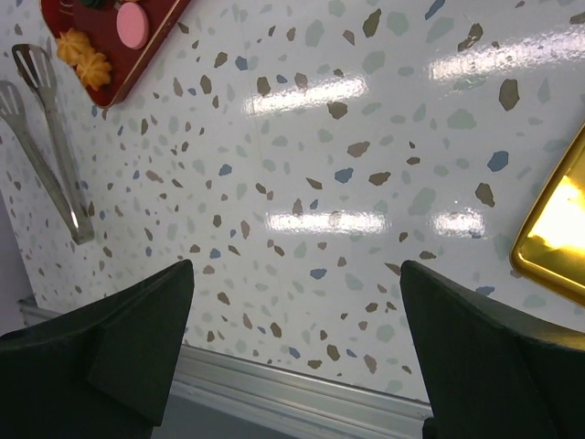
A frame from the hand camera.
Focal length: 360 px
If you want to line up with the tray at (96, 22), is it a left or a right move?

left

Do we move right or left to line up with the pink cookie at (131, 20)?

left

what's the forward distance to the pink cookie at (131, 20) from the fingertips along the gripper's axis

32.8 cm

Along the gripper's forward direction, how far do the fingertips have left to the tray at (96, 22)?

36.8 cm

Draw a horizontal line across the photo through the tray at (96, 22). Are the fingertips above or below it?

below

